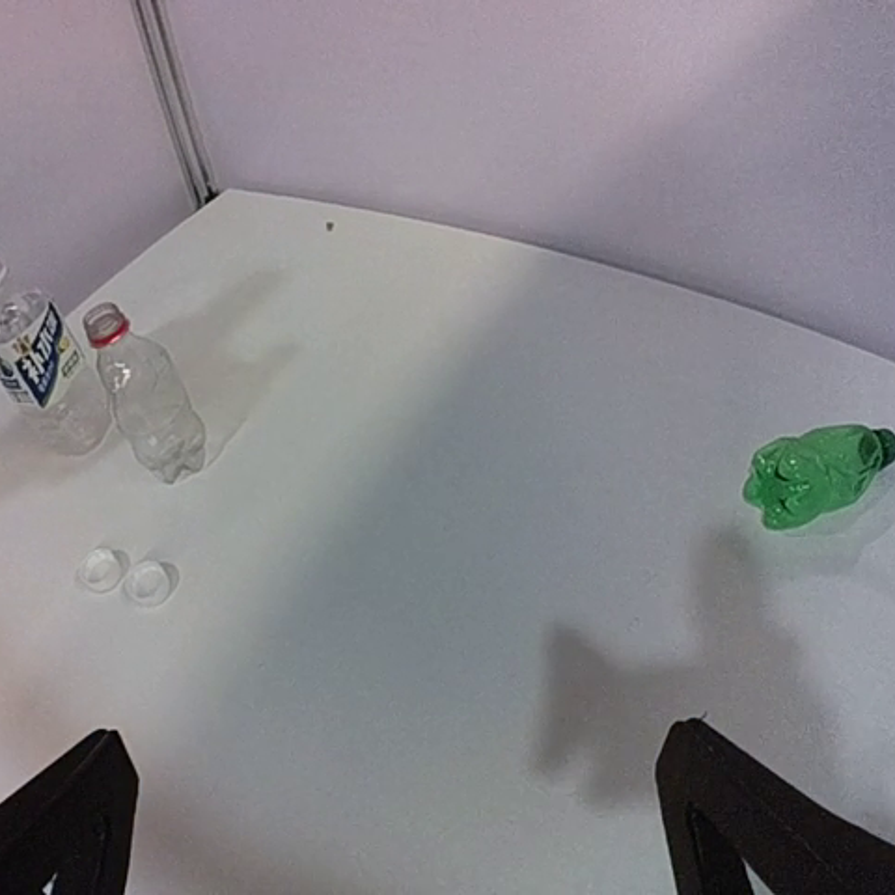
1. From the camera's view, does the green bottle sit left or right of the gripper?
right
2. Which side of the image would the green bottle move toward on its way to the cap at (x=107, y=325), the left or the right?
left
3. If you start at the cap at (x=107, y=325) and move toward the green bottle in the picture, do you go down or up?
down
